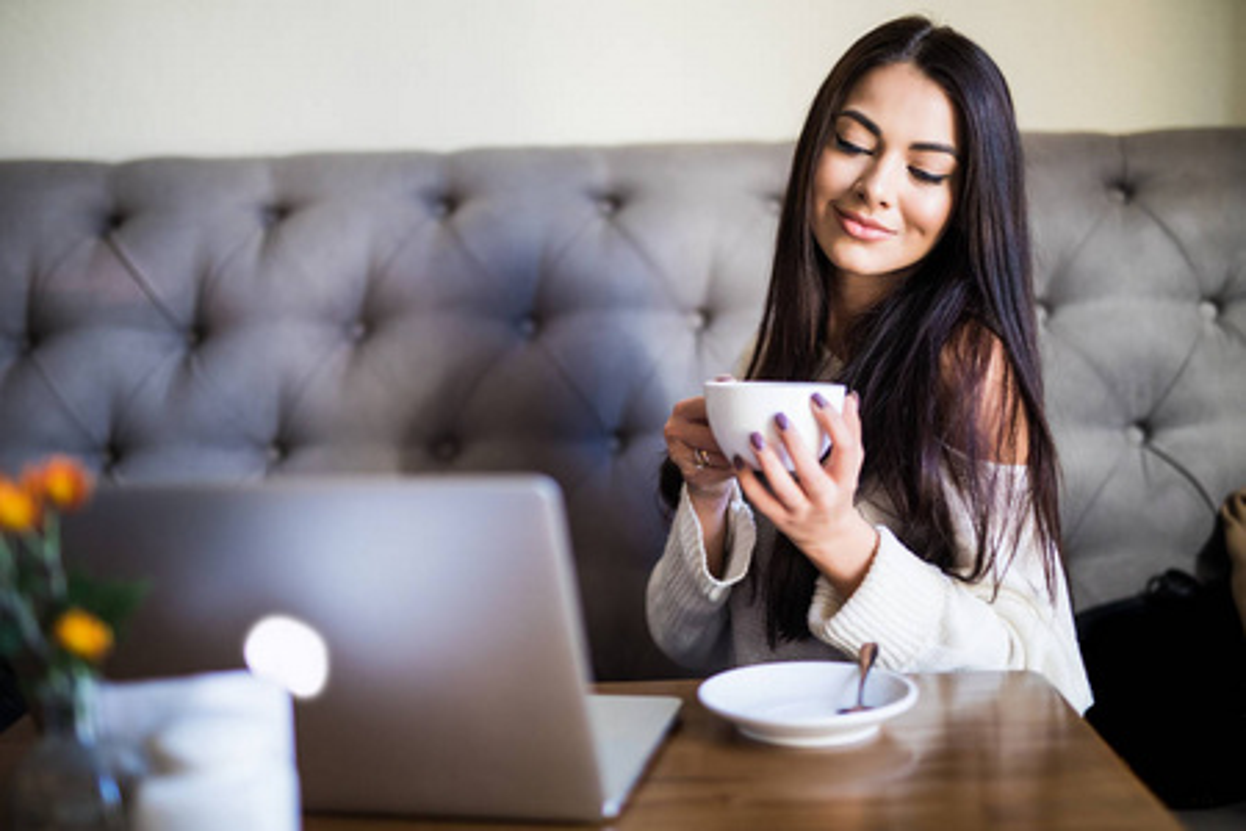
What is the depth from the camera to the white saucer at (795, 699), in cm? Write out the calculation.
Opposite edges: (697, 699), (917, 699)
Physical size across the view ≈ 14.9 cm
Apparent size = 917 - 697 = 220 px
Focal length ≈ 1230 px
Depth = focal length * physical size / apparent size = 1230 * 14.9 / 220 = 83.3 cm
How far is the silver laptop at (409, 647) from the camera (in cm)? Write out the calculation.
Opposite edges: (67, 521), (678, 709)
Physical size across the view ≈ 32.6 cm
Apparent size = sqrt((678 - 67)^2 + (709 - 521)^2) = 639 px
Depth = focal length * physical size / apparent size = 1230 * 32.6 / 639 = 62.8 cm
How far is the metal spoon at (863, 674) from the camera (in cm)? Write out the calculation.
Opposite edges: (874, 642), (851, 713)
Physical size across the view ≈ 5.1 cm
Apparent size = sqrt((874 - 851)^2 + (713 - 642)^2) = 75 px
Depth = focal length * physical size / apparent size = 1230 * 5.1 / 75 = 83.6 cm
